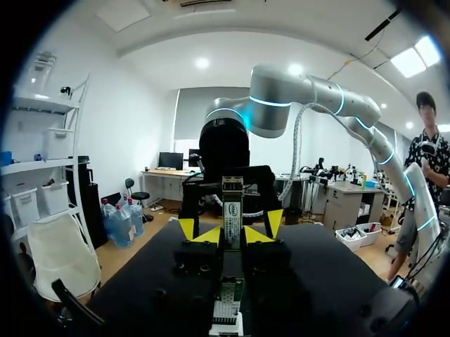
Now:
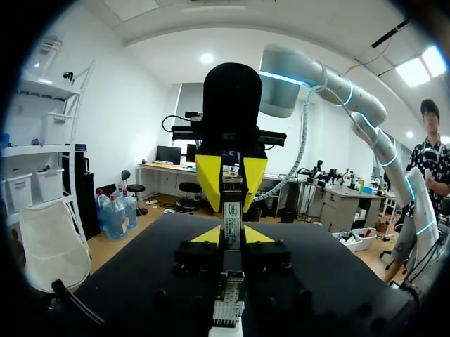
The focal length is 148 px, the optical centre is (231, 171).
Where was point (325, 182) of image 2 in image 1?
[327, 180]
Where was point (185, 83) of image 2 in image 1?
[182, 89]
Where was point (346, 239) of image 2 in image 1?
[351, 235]
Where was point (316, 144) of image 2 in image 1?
[316, 141]
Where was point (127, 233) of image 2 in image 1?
[134, 240]
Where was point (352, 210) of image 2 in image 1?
[356, 205]
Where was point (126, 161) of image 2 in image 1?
[129, 170]
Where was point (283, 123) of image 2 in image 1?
hidden
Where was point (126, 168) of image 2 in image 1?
[129, 176]
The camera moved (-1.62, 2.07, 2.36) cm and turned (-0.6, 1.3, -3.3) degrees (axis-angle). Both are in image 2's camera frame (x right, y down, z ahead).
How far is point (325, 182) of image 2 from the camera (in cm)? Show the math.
Same point in image 1: (327, 180)
Lens distortion: too large to triangulate
Depth ≈ 177.4 cm
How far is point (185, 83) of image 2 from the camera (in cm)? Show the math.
Same point in image 1: (182, 89)
Lens distortion: too large to triangulate
Depth ≈ 289.4 cm
